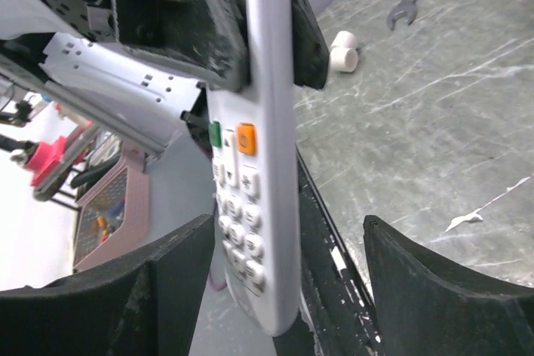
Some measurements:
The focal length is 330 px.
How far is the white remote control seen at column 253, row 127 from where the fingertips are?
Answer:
5.8 centimeters
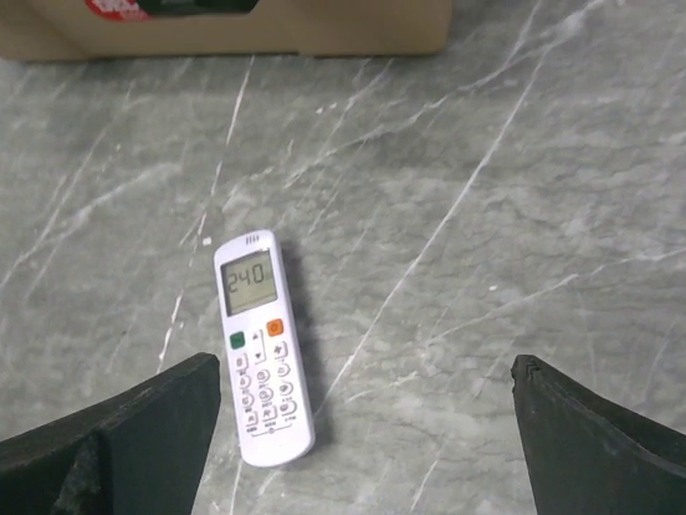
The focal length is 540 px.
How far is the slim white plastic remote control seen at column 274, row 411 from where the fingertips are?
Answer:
17.5 centimeters
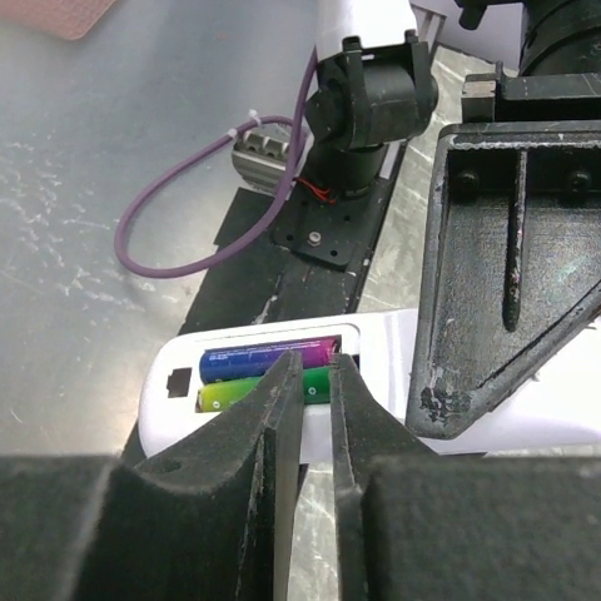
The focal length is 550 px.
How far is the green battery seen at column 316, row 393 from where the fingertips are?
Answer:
0.8 centimeters
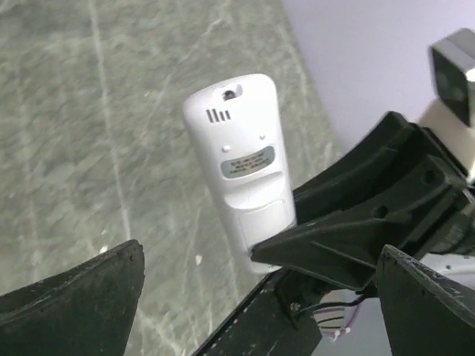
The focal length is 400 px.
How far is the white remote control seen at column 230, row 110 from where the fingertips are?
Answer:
6.5 centimeters
